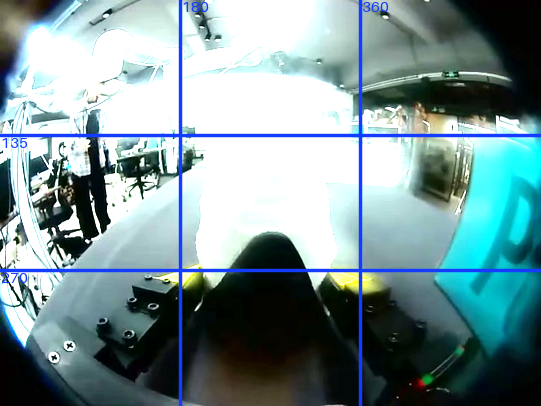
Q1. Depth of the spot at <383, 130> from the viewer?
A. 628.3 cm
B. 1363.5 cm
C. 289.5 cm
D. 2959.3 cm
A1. C

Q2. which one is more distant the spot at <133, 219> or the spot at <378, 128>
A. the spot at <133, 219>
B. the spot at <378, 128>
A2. B

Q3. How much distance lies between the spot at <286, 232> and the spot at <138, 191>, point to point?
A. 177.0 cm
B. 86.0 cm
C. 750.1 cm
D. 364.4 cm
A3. D

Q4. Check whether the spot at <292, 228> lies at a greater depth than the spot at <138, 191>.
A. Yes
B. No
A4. B

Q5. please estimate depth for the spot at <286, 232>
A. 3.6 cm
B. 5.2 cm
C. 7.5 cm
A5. C

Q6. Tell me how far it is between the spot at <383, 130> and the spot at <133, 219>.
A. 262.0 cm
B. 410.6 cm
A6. B

